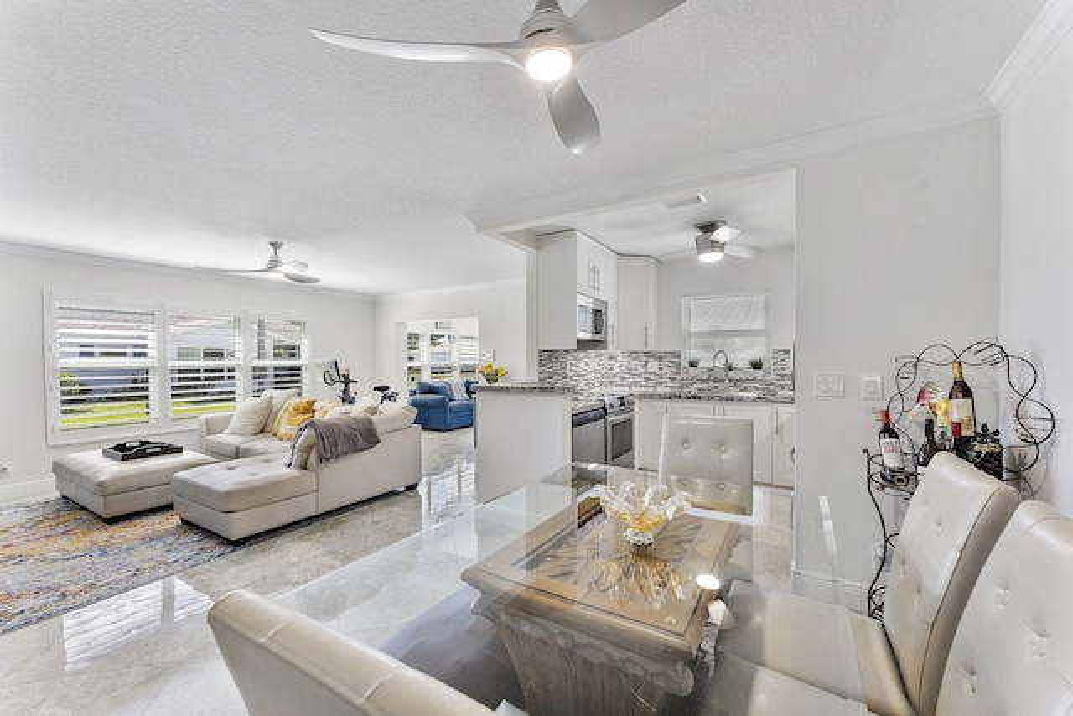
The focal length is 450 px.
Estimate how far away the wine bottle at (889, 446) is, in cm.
194.8
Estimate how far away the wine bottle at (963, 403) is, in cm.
180.7
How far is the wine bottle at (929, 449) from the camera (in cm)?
191.5
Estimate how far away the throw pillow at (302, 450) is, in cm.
350.6
